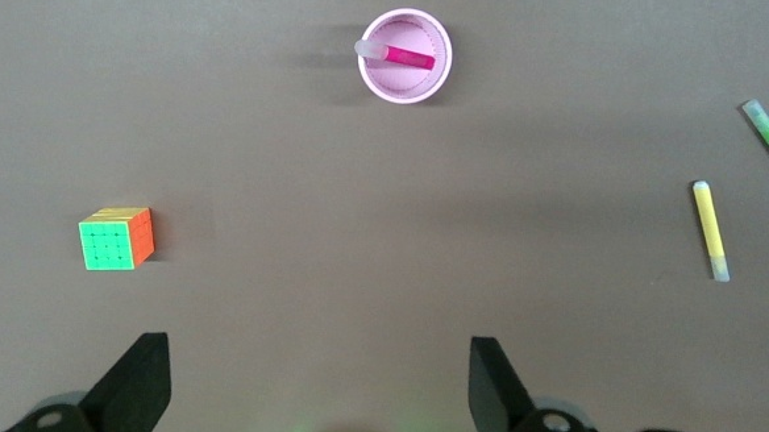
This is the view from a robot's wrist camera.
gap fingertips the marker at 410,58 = 41.7 centimeters.
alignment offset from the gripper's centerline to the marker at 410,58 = Right 7.1 centimeters, then up 15.0 centimeters.
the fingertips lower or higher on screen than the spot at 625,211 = Lower.
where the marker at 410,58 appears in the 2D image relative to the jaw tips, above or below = Above.
